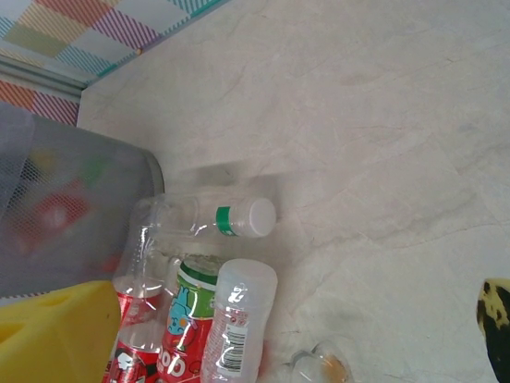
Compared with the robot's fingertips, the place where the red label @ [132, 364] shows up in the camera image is lower.
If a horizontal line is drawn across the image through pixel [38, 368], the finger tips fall above it.
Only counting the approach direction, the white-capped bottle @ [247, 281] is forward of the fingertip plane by 184 mm.
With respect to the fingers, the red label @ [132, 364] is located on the left.
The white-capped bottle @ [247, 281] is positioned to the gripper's left.
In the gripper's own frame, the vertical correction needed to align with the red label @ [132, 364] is 292 mm down.
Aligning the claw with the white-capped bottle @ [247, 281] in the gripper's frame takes 43 mm to the left and 175 mm down.
